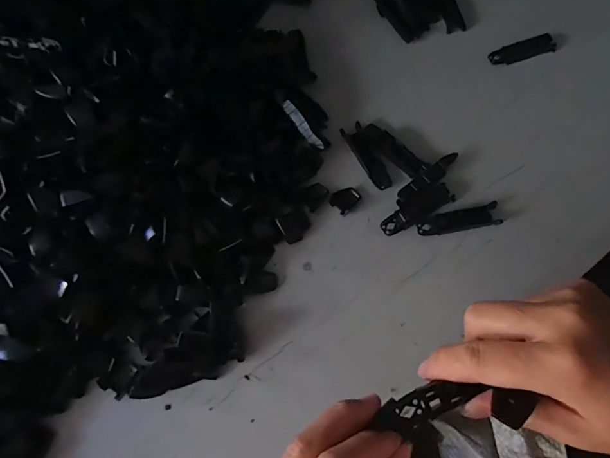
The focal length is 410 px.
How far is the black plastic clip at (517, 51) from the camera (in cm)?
38.4
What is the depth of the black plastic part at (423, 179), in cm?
33.4
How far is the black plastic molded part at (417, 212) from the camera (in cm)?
32.6
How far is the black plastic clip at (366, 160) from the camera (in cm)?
34.7
